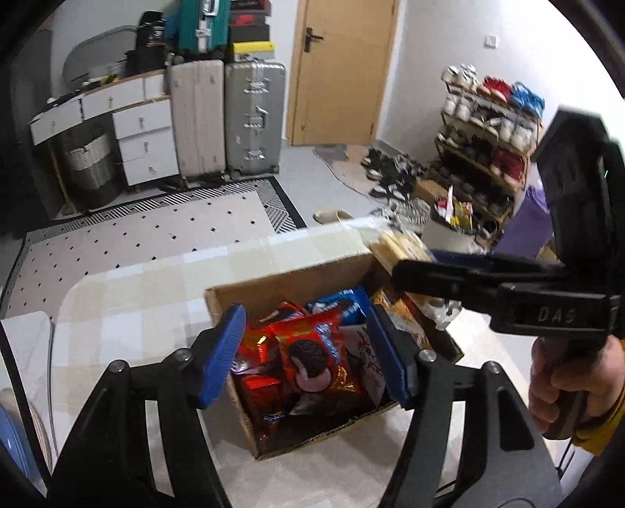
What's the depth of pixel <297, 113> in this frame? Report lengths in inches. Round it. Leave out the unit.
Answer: 77
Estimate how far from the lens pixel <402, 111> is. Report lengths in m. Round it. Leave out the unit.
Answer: 2.10
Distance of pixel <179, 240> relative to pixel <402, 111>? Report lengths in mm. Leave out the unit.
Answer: 2386
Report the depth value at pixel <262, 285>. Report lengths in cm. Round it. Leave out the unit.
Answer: 24
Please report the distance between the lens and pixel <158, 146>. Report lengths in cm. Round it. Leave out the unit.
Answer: 117
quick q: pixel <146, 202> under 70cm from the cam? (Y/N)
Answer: N
